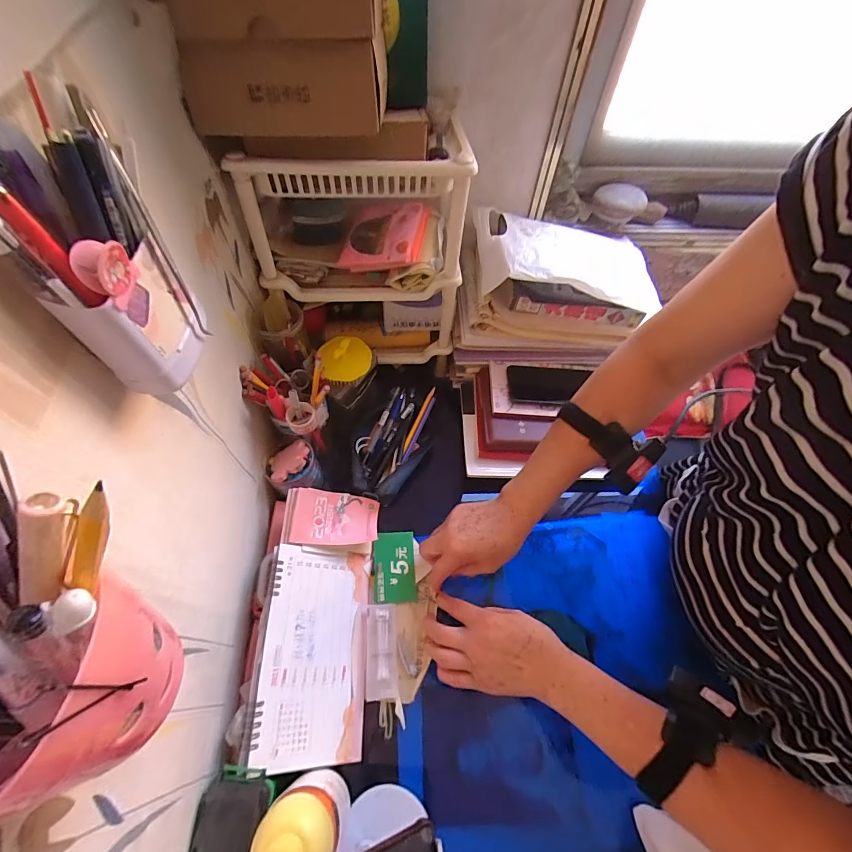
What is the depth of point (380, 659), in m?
0.482
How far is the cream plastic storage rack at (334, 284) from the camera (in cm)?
54.7
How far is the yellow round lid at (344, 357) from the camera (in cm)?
56.7
